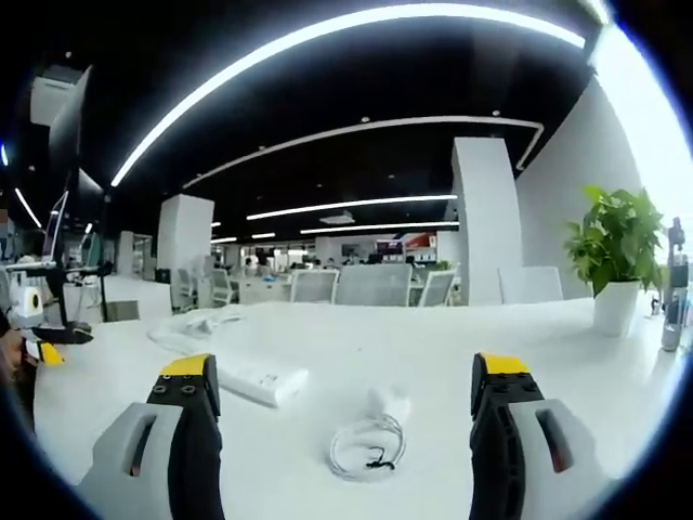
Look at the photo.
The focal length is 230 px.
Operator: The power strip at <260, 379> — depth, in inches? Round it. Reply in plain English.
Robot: The camera is separated from the power strip at <260, 379> by 10in.
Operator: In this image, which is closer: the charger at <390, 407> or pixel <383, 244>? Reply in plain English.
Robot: Between pixel <383, 244> and the charger at <390, 407>, the nearer to the camera turns out to be the charger at <390, 407>.
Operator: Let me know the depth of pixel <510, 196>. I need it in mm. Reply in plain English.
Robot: Looking through the camera, pixel <510, 196> is about 2095mm away.
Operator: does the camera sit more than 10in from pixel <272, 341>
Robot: Yes.
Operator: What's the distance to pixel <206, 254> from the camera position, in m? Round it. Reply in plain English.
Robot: The distance from the camera to pixel <206, 254> is 4.23m.
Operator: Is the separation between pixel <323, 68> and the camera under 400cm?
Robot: Yes.
